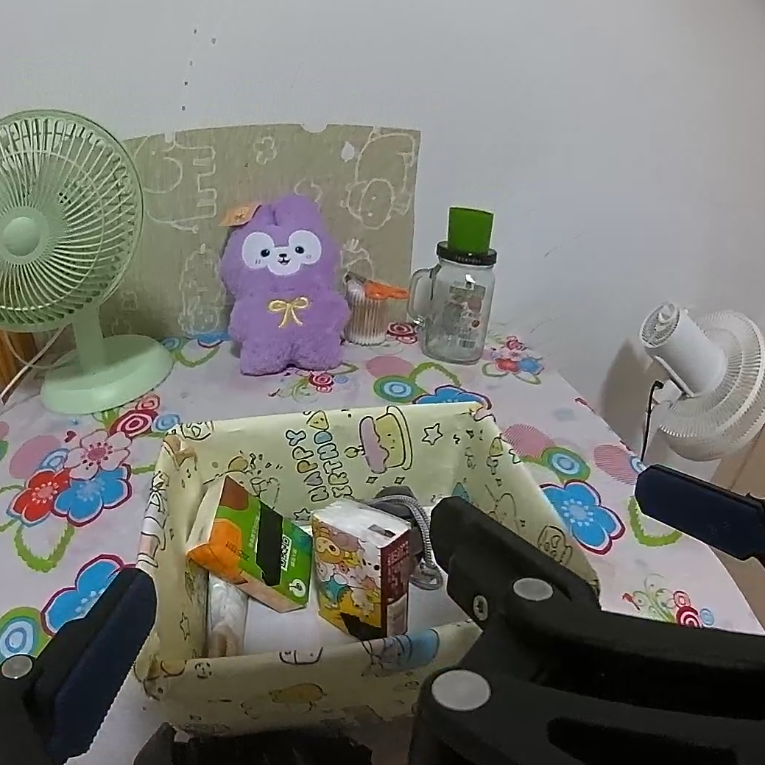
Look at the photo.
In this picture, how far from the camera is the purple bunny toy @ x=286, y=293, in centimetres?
47.3
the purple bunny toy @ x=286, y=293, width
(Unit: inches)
5.2
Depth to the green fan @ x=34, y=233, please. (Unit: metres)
0.287
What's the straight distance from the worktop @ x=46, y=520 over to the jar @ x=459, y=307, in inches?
18.8
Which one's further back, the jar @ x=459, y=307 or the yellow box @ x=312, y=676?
jar
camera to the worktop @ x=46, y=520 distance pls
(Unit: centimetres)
31.9
